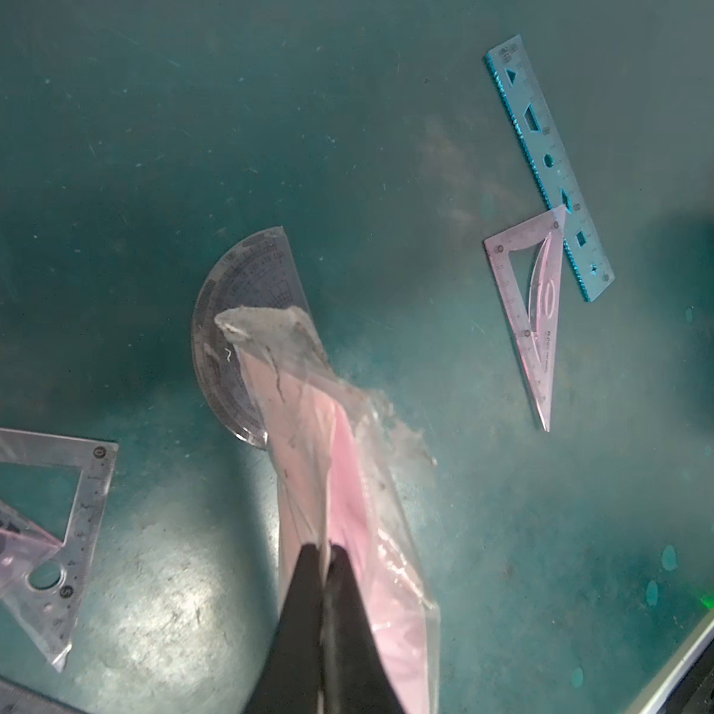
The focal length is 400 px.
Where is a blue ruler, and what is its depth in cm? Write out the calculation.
Position in the image: (508, 60)
Edges: (500, 44), (601, 292)
Apparent size = √((601 - 500)² + (292 - 44)²) = 268 px
Actual size ≈ 15.7 cm
Distance from the camera = focal length × actual size / apparent size = 400 × 15.7 / 268 = 23.4 cm
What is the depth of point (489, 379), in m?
0.227
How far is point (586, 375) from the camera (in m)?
0.259
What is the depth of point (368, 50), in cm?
20.0
